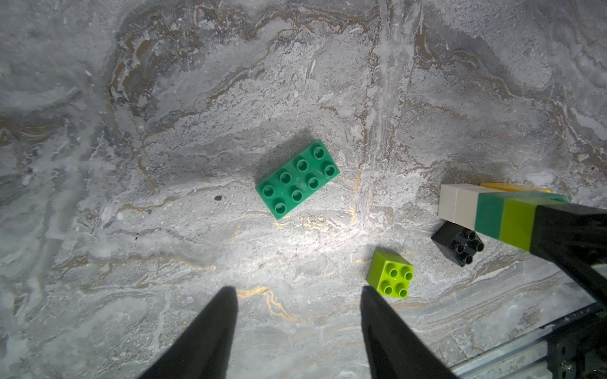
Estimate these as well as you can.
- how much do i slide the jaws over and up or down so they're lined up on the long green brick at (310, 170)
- Right: 0.009 m / up: 0.018 m.
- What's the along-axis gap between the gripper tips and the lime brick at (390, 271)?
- 0.077 m.
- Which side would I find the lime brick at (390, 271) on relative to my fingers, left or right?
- Right.
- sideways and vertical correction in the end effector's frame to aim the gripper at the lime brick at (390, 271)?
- Right: 0.084 m / down: 0.070 m.
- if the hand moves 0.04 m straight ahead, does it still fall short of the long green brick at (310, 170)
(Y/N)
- Y.
